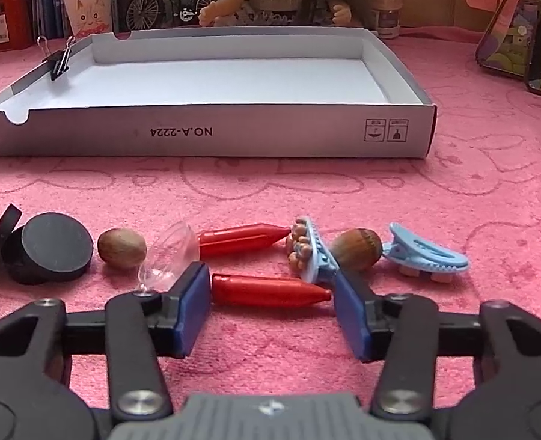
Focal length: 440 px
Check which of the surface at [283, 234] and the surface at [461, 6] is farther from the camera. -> surface at [461, 6]
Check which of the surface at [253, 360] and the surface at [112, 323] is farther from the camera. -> surface at [253, 360]
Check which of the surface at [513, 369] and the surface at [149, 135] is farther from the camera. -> surface at [149, 135]
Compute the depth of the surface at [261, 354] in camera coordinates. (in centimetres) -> 15.5
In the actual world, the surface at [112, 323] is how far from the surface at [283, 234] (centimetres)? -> 12.5
